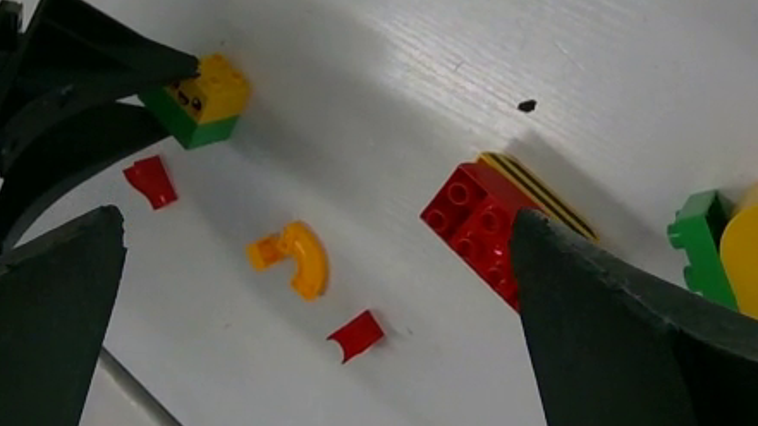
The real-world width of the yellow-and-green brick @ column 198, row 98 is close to 5.0 cm.
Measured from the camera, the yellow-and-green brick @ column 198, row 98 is 35.4 cm away.
